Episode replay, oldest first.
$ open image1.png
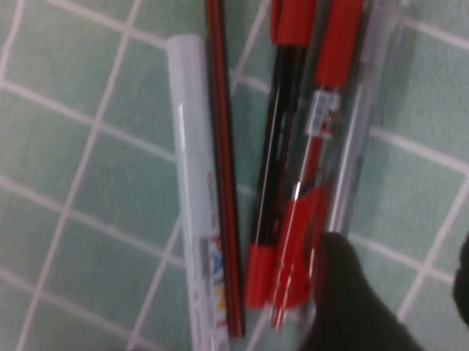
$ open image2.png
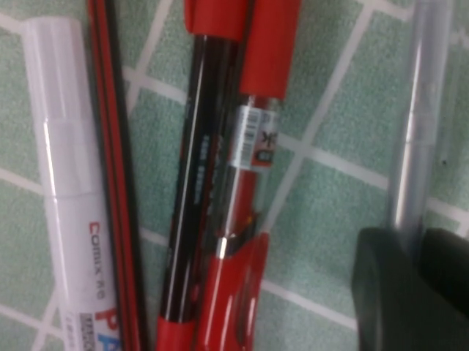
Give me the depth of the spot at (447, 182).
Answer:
roughly 117 mm
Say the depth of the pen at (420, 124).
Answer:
roughly 113 mm
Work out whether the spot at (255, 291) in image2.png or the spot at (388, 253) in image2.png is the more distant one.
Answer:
the spot at (255, 291) in image2.png
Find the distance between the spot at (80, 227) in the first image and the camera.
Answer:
roughly 199 mm
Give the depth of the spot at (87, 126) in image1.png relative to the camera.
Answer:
roughly 193 mm
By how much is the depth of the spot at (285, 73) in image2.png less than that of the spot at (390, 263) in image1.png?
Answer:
71 mm
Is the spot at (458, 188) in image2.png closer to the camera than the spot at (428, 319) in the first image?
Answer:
yes
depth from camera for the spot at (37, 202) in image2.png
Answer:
roughly 126 mm
